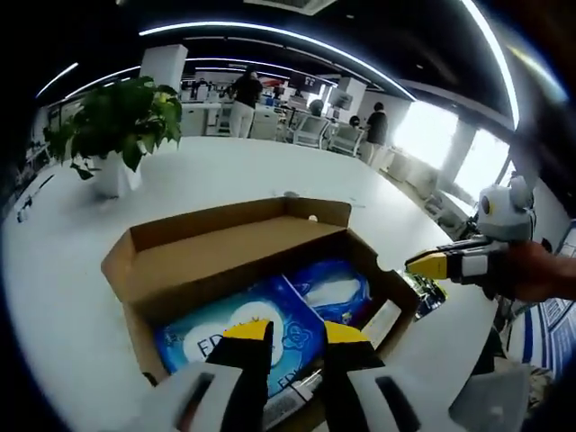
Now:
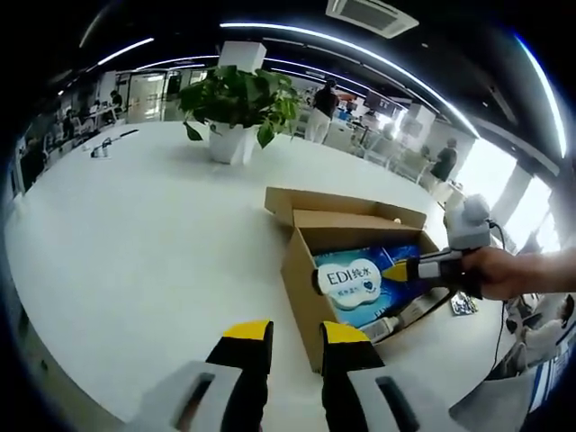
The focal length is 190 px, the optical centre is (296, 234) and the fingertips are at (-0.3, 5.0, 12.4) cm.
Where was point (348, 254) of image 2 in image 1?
[227, 303]
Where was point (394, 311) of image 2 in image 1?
[313, 367]
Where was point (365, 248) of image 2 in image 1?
[253, 286]
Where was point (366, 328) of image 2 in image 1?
[269, 405]
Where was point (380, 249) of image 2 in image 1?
[279, 280]
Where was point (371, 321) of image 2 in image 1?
[273, 396]
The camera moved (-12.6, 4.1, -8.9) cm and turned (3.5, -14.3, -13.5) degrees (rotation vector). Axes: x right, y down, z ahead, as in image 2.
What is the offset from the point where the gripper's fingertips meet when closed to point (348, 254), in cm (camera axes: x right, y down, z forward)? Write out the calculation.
In image 1: (227, 303)
Lens distortion: too large to triangulate
Depth by eye ≈ 28.7 cm
Right of the camera ≈ 8.1 cm
Down from the camera ≈ 3.1 cm
Offset = (right, down, depth) - fingertips = (8.1, 3.1, 28.7) - (-0.3, 5.0, 12.4) = (8.4, -1.9, 16.3) cm
If I closed now, would that point be between the fingertips? no
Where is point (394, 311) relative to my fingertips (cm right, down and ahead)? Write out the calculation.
In image 1: (313, 367)
Lens distortion: too large to triangulate
Depth by eye ≈ 24.2 cm
Right of the camera ≈ 14.8 cm
Down from the camera ≈ 11.7 cm
Offset = (right, down, depth) - fingertips = (14.8, 11.7, 24.2) - (-0.3, 5.0, 12.4) = (15.1, 6.7, 11.8) cm
If I closed now, would that point be between the fingertips? no
